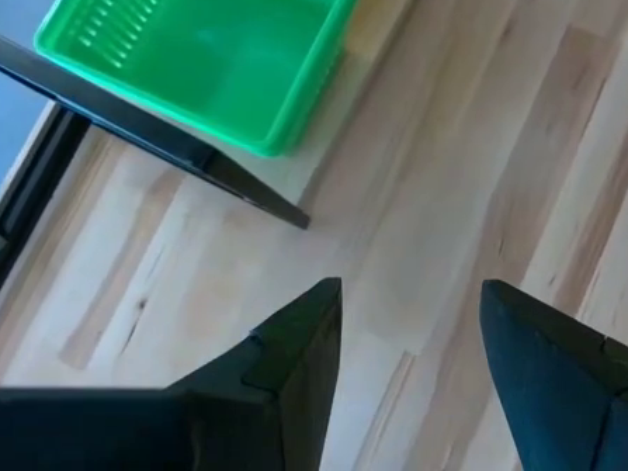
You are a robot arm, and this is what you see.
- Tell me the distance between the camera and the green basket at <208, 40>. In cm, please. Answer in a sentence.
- The z-distance from the camera to the green basket at <208, 40> is 31.9 cm.
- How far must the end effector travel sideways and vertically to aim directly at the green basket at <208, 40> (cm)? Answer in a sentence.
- The planar move that aligns the end effector with the green basket at <208, 40> is 13.1 cm to the left and 6.7 cm up.
